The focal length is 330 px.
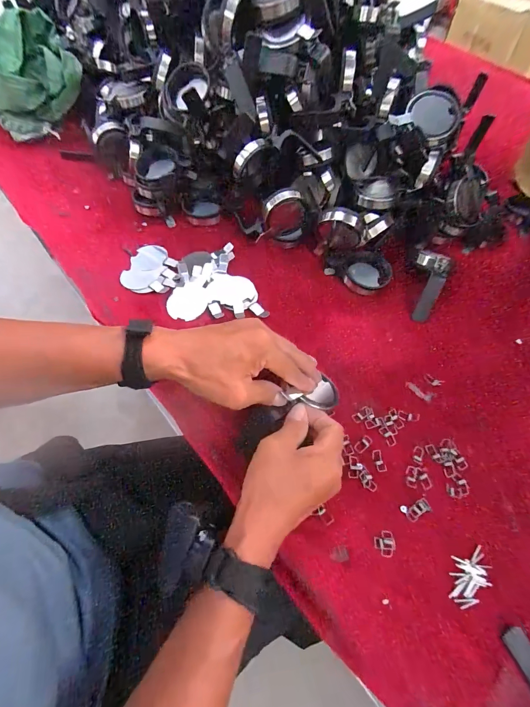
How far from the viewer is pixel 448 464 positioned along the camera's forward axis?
0.362 meters

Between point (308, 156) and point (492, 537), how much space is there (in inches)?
20.93

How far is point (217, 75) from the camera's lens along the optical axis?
1.539 ft

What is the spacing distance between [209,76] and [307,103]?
145 millimetres

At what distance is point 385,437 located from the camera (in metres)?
0.376

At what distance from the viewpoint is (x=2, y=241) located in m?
1.428

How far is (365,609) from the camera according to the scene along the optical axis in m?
0.298

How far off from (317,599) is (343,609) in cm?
2.5

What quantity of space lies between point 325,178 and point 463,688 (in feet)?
1.987

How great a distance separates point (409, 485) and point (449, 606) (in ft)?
0.356

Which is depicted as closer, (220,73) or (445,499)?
(445,499)

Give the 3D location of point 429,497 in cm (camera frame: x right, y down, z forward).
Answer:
(17.6, 15.6, 34.5)

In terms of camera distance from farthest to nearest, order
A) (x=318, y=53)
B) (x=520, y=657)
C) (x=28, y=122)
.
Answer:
1. (x=28, y=122)
2. (x=318, y=53)
3. (x=520, y=657)

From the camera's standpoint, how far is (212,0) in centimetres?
44.1

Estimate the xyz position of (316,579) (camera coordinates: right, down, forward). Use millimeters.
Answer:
(50, 222, 310)

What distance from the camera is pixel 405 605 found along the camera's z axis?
29.8cm

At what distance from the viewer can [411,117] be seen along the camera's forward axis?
44.2 cm

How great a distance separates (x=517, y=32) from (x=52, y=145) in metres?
2.553

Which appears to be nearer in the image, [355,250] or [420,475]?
[420,475]

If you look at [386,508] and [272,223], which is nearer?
[386,508]

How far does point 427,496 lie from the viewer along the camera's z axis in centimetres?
34.5

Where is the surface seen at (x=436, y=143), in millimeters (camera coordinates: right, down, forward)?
(229, -280, 452)

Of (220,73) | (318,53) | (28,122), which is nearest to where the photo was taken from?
(318,53)
